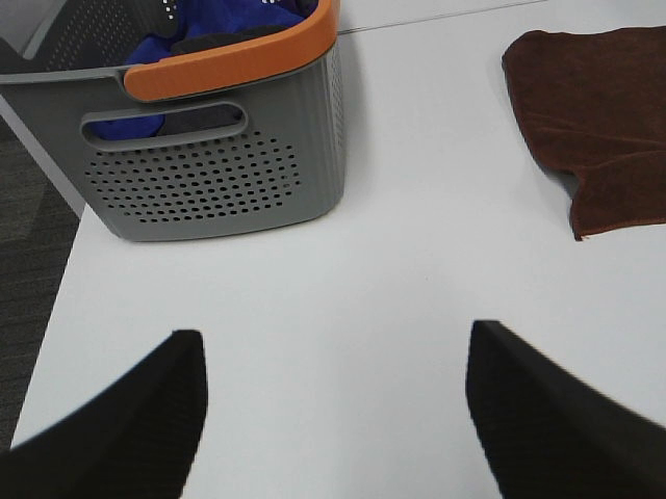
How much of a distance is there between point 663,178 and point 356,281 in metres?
0.276

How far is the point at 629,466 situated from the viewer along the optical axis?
64 millimetres

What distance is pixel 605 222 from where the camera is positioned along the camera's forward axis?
1.429 ft

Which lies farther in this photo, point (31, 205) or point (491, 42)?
point (31, 205)

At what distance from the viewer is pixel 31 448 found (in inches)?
2.82

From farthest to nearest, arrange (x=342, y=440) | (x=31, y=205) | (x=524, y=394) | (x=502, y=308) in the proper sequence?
(x=31, y=205)
(x=502, y=308)
(x=342, y=440)
(x=524, y=394)

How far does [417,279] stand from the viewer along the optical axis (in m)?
0.426

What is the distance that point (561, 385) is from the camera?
0.290 ft

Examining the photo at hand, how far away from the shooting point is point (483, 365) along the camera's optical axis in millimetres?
109

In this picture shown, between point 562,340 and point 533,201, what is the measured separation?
13.9 cm

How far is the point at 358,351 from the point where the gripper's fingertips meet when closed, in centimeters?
27.8

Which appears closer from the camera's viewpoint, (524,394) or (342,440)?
(524,394)

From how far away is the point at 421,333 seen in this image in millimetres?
394

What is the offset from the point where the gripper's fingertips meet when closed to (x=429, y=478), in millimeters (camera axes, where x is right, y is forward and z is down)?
(62, 207, 128)

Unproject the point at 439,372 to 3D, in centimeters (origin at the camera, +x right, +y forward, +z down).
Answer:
(7.8, 37.2, 10.5)

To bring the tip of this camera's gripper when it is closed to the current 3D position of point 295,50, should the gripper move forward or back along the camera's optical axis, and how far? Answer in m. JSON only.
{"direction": "forward", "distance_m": 0.211}

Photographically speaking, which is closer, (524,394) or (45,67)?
(524,394)

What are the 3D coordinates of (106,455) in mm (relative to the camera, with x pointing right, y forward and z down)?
(-31, 71, 31)

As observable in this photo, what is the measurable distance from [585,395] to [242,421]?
0.321 metres

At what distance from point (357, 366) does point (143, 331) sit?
0.182 m

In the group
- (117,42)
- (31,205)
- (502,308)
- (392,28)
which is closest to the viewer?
(502,308)

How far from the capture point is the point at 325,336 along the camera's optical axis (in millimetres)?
403

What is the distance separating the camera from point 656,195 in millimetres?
440

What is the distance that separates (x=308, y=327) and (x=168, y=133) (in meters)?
0.209

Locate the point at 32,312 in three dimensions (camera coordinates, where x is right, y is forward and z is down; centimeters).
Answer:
(-77.4, 134.6, 22.2)

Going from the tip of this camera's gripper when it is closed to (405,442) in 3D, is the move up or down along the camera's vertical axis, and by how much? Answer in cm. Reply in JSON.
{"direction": "down", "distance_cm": 11.2}

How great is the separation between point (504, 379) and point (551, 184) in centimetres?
41.8
